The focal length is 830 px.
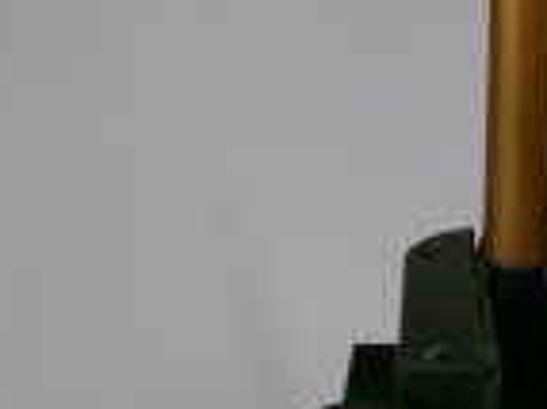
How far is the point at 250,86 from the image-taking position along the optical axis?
0.319 m

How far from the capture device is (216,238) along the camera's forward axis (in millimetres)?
290

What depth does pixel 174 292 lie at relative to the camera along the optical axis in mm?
283

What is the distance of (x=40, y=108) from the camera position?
0.336 metres

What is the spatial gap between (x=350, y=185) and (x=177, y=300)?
69 millimetres

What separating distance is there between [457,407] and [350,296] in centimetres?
19.6

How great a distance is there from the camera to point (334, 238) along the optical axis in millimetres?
279

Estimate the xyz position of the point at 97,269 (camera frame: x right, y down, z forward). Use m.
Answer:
(-0.057, 0.022, 0.294)

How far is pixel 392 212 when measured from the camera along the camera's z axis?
279 millimetres

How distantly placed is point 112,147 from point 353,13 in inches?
4.09

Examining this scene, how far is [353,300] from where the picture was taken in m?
0.266

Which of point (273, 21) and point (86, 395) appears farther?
point (273, 21)

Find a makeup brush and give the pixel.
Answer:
(525, 66)

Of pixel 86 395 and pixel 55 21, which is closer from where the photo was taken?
pixel 86 395

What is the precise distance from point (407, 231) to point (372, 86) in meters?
0.063

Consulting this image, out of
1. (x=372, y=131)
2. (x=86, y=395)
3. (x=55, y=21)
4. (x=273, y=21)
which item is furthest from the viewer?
(x=55, y=21)

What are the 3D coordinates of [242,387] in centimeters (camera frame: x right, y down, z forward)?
(-0.8, 5.7, 26.0)

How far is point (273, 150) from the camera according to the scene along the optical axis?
303 millimetres
